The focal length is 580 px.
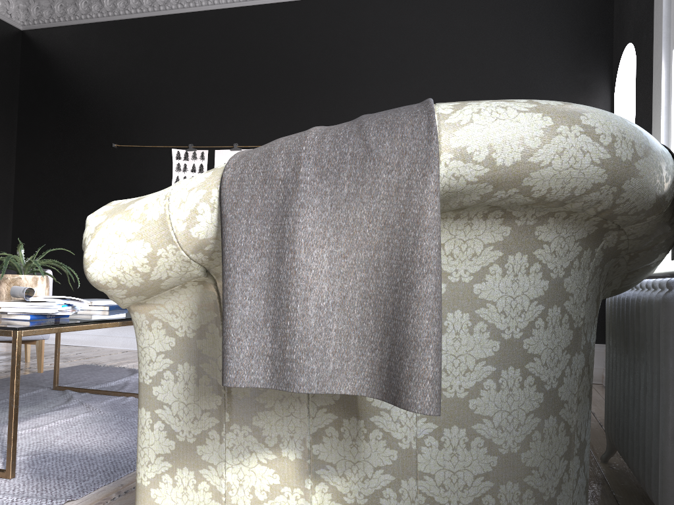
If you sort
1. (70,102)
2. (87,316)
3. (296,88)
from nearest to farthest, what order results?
(87,316) → (296,88) → (70,102)

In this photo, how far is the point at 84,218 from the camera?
20.7ft

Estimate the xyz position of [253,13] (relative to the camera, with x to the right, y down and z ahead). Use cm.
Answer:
(-84, -252, 585)

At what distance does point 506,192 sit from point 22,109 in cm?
696

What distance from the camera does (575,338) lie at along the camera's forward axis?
133 centimetres

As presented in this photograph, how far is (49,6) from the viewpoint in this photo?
648 centimetres

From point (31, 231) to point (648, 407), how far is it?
254 inches

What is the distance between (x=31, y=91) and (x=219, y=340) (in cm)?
652

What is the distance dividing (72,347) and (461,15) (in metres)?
5.06

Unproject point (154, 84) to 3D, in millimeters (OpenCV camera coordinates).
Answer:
(-1921, -1891, 6137)

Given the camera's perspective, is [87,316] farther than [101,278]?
Yes

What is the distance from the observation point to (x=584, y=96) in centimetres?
497

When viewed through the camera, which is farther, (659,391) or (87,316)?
(87,316)

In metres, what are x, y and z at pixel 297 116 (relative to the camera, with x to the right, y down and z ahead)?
(-0.39, -1.44, 5.68)

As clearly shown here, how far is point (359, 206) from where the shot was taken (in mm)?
1016

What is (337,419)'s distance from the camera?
1223 mm

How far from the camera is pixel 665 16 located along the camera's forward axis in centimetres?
279

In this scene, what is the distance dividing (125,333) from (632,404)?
5.17m

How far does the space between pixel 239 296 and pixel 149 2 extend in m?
6.12

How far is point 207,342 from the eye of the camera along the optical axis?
1303mm

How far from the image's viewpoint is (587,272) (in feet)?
4.42

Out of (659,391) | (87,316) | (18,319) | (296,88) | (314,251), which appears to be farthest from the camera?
(296,88)

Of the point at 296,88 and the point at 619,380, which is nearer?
the point at 619,380
